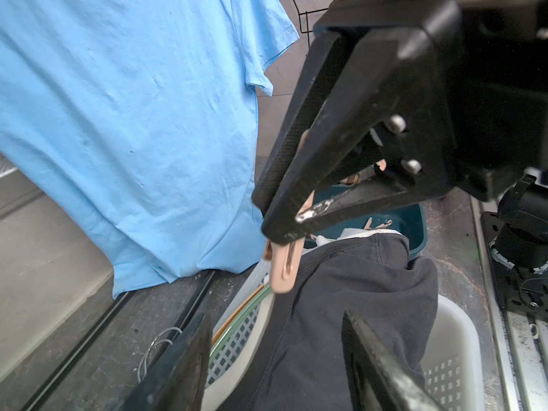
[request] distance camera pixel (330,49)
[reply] Somewhere near 9 cm.
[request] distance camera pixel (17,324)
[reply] Somewhere near 45 cm.
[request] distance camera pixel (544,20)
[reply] Somewhere near 5 cm.
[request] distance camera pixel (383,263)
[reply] Somewhere near 26 cm.
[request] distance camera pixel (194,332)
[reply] Somewhere near 9 cm.
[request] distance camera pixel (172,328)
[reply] Somewhere near 42 cm.
